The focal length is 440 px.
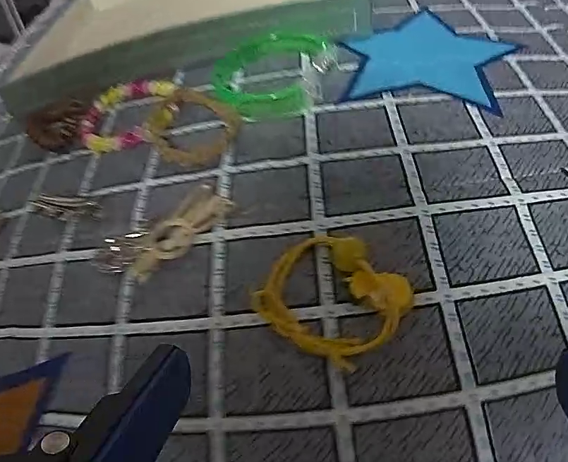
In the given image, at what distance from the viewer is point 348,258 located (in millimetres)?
163

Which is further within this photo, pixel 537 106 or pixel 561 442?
pixel 537 106

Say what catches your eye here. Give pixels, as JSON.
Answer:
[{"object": "yellow cord bracelet", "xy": [331, 301]}]

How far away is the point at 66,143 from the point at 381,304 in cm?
22.6

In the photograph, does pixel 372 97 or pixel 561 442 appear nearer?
pixel 561 442

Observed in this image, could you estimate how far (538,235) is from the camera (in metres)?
0.156

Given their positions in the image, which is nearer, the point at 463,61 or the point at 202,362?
the point at 202,362

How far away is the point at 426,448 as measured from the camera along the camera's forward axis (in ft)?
0.393

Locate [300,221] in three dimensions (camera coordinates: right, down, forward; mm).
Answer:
(7, -4, 184)

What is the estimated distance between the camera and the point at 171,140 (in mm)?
234

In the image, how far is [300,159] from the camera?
0.206 meters

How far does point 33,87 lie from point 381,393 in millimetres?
310

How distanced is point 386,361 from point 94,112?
23.8 cm

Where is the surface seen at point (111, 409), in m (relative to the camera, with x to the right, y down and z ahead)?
(-0.038, 0.037, 0.081)

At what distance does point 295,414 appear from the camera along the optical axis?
0.136 metres

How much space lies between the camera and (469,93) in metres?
0.216

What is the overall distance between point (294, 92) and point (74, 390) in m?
0.179

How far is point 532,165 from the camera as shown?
17.8cm
